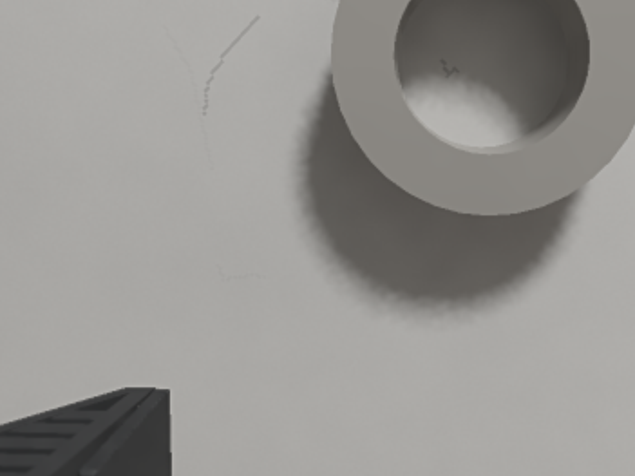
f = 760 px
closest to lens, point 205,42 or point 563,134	Point 563,134
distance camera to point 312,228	14.8 cm
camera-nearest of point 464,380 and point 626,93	Point 626,93
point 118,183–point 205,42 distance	3.2 cm
